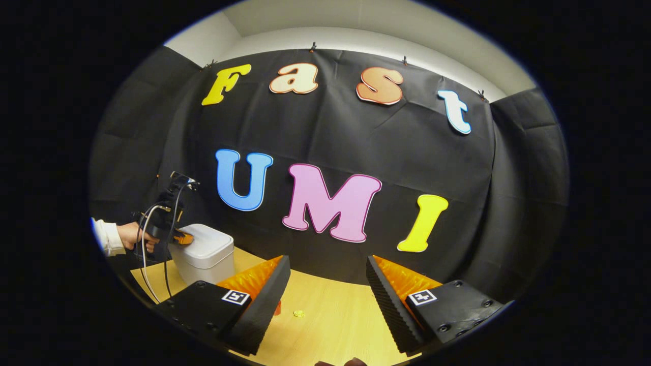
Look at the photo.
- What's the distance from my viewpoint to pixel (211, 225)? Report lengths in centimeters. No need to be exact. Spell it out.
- seventy-one centimetres
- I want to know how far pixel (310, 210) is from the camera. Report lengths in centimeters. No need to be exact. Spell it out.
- sixty-two centimetres
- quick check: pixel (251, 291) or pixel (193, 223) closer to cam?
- pixel (251, 291)
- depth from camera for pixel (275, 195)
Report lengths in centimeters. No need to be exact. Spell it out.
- sixty-five centimetres
